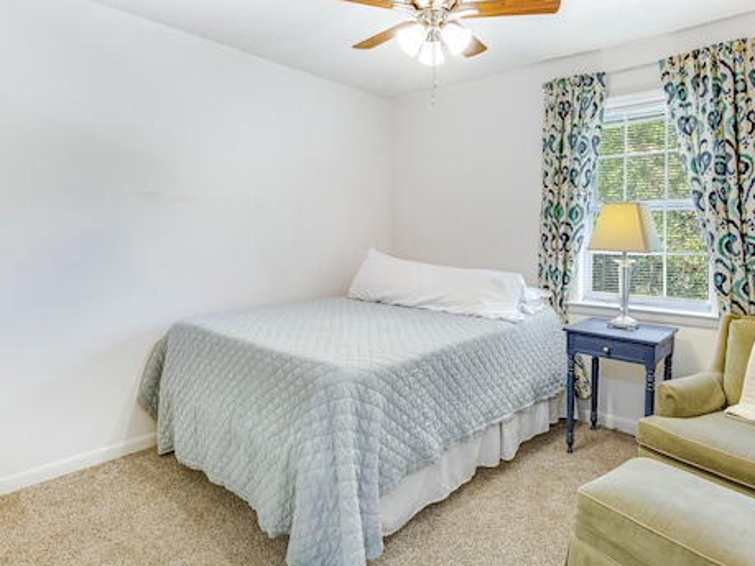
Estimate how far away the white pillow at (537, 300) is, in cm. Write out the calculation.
Opposite edges: (522, 303), (550, 303)
Real size ≈ 17.6 cm
Apparent size = 550 − 522 = 28 px
Focal length ≈ 490 px
Depth = focal length × real size ÷ apparent size = 490 × 17.6 ÷ 28 = 308.0 cm
